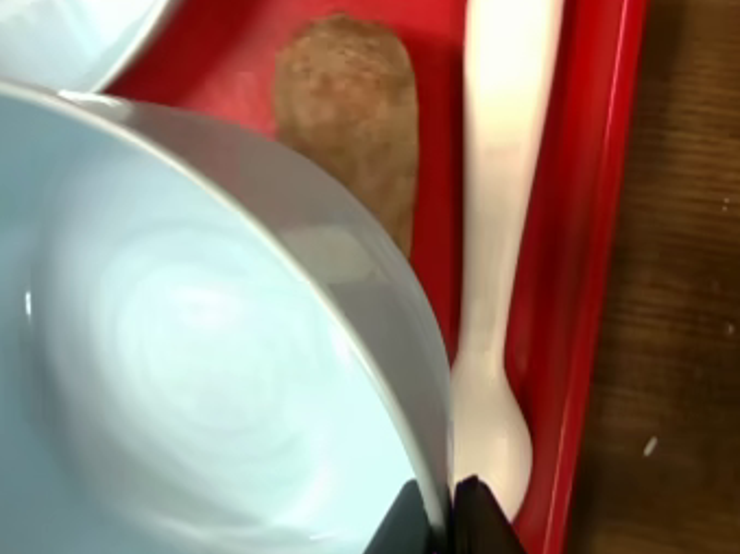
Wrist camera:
Operator: Could you check if the surface at (690, 544) is closer to the camera than 30 cm? Return a boolean.
Robot: True
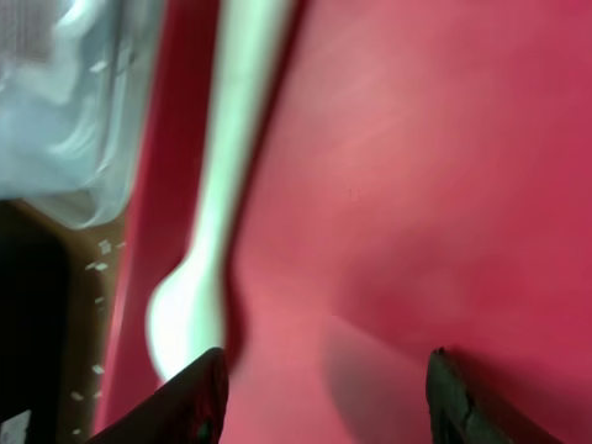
Operator: Could you check if the surface at (333, 365) is closer to the camera than 30 cm? Return a boolean.
Robot: True
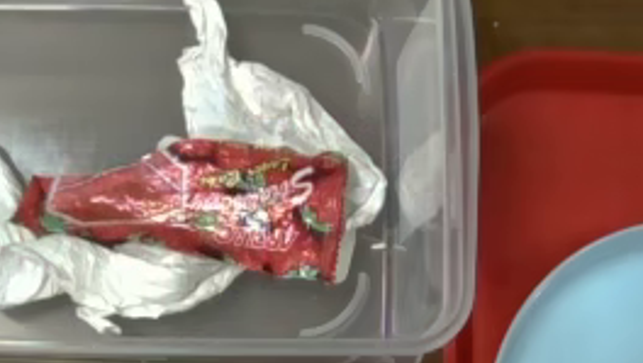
Operator: Could you check if the surface at (403, 183) is closer to the camera than 20 cm? Return a boolean.
Robot: False
